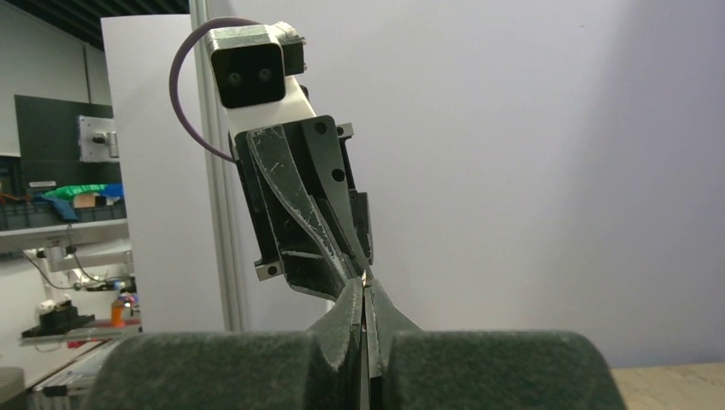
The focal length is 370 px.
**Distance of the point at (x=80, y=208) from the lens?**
About 3.08 metres.

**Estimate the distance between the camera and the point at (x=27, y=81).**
About 3.17 metres.

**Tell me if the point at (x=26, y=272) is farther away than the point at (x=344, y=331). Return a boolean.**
True

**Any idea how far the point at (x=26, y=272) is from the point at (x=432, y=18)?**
About 3.44 metres.

